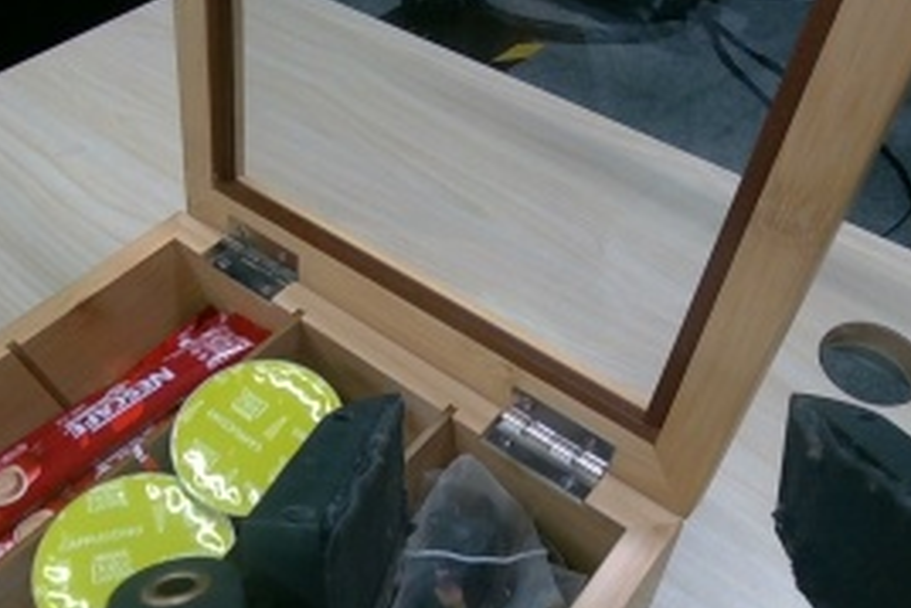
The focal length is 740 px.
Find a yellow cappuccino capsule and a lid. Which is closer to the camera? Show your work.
Yellow cappuccino capsule: pixel (253, 412), depth ≈ 23.4 cm
Lid: pixel (616, 263), depth ≈ 21.2 cm
Depths: 21.2 < 23.4
Closer to the camera: lid
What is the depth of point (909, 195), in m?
1.369
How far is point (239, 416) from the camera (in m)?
0.233
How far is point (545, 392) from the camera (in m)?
0.228
